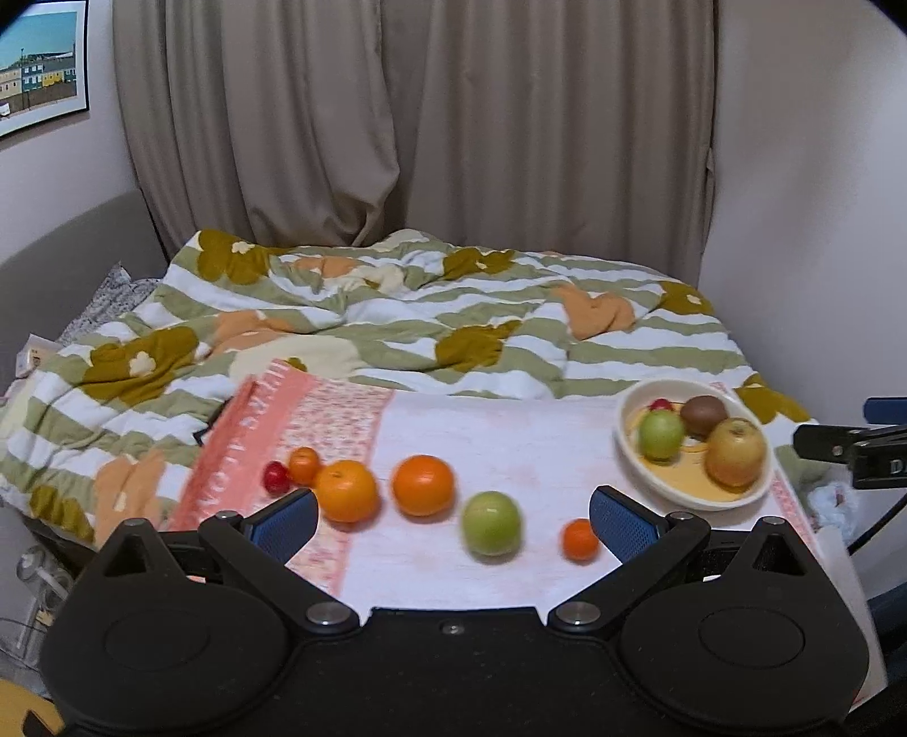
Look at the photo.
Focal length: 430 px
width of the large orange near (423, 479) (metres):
0.055
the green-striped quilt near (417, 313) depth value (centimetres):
98.1
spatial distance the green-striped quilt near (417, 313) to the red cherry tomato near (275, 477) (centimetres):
66.4
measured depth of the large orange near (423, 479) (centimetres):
36.0
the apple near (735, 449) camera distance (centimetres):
35.5
